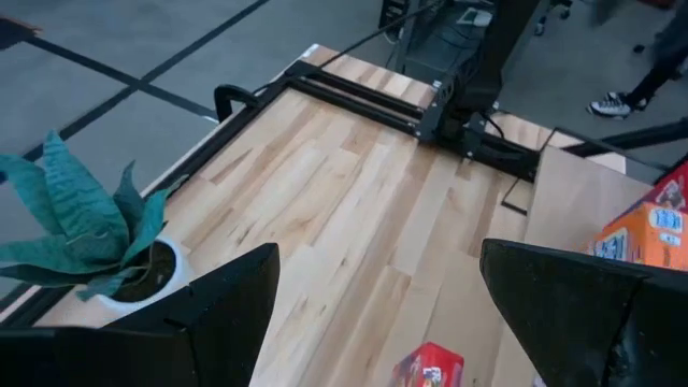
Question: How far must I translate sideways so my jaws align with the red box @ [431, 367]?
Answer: right by 6.9 cm

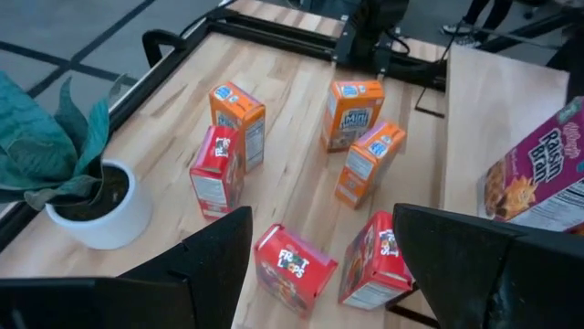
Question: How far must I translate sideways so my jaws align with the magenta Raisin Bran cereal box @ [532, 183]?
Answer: right by 19.0 cm

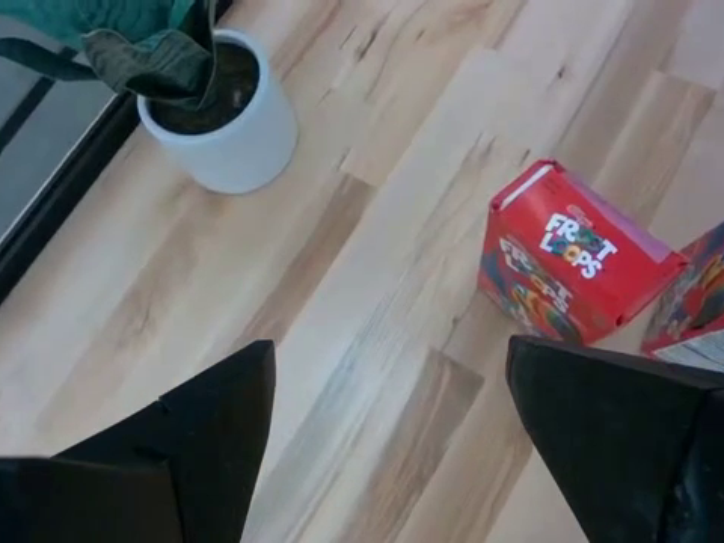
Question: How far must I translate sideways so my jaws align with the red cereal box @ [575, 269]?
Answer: right by 8.8 cm

